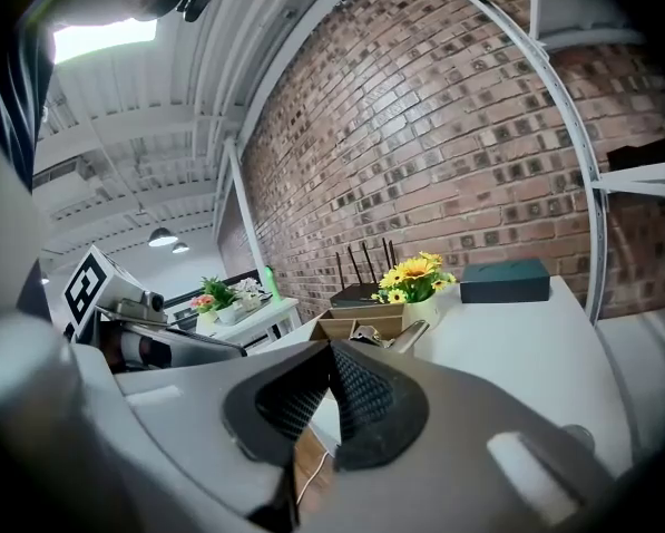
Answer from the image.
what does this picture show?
A wide-angle view over a gripper toward white tables with flowers and boxes, in a room with a brick wall.
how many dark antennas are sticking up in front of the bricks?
Four antennas
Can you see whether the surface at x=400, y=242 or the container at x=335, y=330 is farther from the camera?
the surface at x=400, y=242
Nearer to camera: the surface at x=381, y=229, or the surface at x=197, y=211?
the surface at x=381, y=229
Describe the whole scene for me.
A gripper with dark textured finger pads fills the foreground, facing a white table with a vase of yellow flowers, a dark box, a brown compartmented box and a black device with antennas. A brick wall runs behind the table, and another white table with potted plants or flowers is further back on the left. The ceiling is white with exposed beams and hanging lamps, and a black-and-white marker sits on the left.
